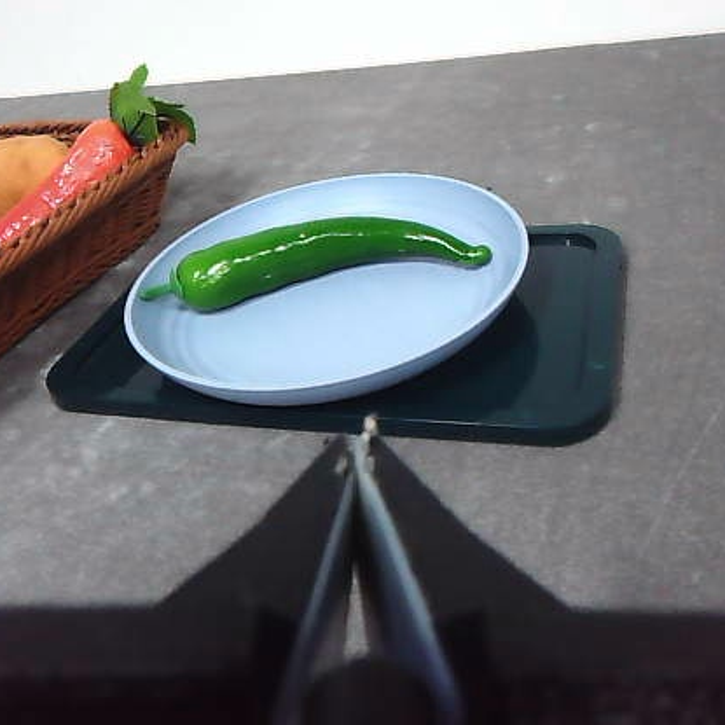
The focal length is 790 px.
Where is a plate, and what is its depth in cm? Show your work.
Location: (348, 332)
Opposite edges: (130, 339), (526, 240)
Size in pixels = sqrt((526 - 130)^2 + (339 - 240)^2) = 408 px
Real size: about 19.1 cm
Depth = focal length * real size / size in pixels = 790 * 19.1 / 408 = 37.0 cm
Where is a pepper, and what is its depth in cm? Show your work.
Location: (240, 269)
Opposite edges: (168, 281), (448, 234)
Size in pixels = sqrt((448 - 168)^2 + (281 - 234)^2) = 284 px
Real size: about 14.7 cm
Depth = focal length * real size / size in pixels = 790 * 14.7 / 284 = 40.9 cm
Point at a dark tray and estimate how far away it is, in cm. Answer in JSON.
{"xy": [535, 379], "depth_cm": 33.0}
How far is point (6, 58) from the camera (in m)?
0.904
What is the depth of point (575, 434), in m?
0.301
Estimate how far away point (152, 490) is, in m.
0.320
